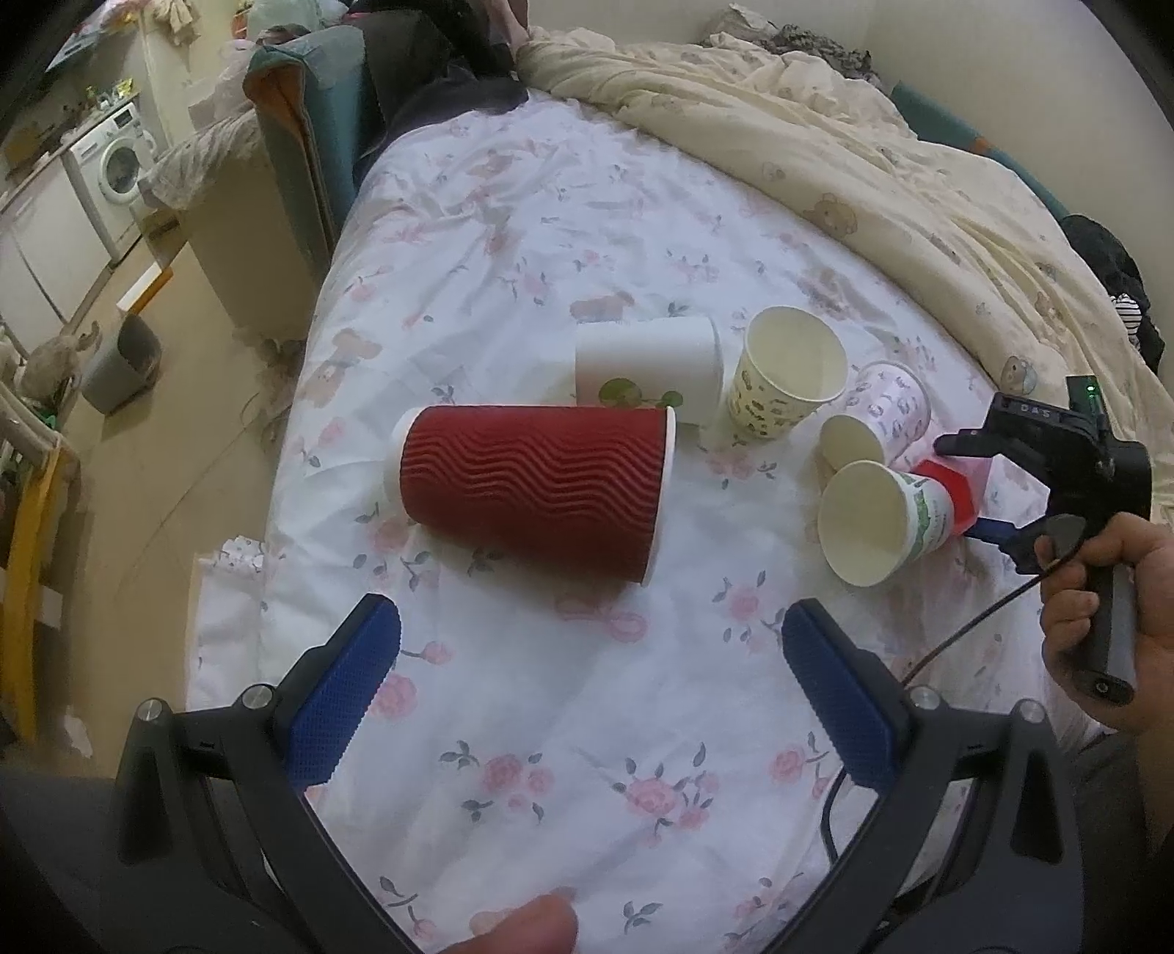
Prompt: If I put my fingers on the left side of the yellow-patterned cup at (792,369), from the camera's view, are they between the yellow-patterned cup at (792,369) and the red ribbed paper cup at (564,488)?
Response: yes

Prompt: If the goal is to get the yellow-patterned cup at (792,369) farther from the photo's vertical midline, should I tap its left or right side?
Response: left

